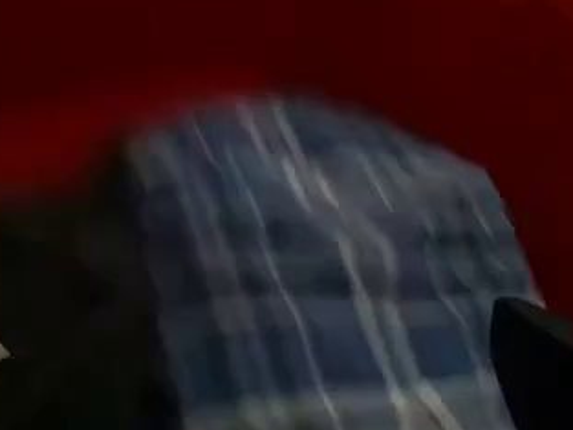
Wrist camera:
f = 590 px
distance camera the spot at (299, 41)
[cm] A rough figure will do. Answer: 41 centimetres.
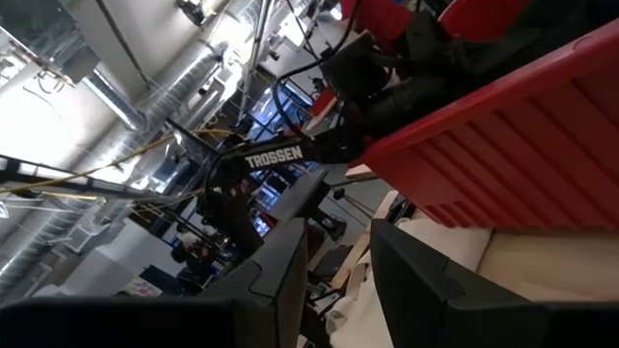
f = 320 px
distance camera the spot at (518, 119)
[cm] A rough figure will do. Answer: 26 centimetres.
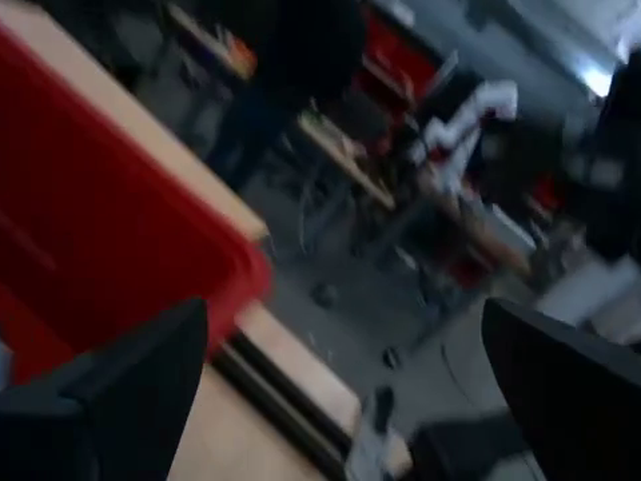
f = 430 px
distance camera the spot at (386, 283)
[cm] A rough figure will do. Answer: 330 centimetres.
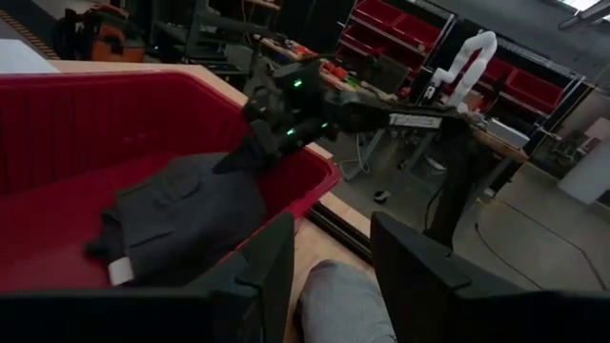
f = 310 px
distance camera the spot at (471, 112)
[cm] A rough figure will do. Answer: 246 centimetres.
